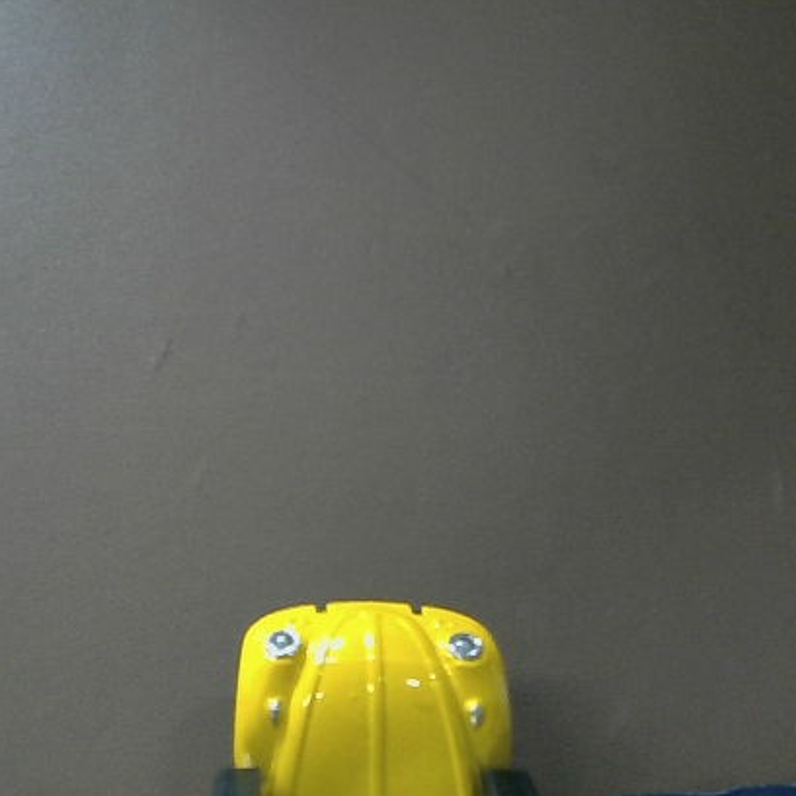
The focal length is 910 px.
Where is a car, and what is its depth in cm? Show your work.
Location: (369, 701)
Edge pixels: (237, 700), (508, 700)
Size in the image = 508 - 237 = 271 px
Actual size ~ 4.5 cm
Depth = focal length * actual size / size in the image = 910 * 4.5 / 271 = 15.1 cm
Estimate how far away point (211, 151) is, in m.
0.245
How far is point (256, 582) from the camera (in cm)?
20.3
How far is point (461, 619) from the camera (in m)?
0.158
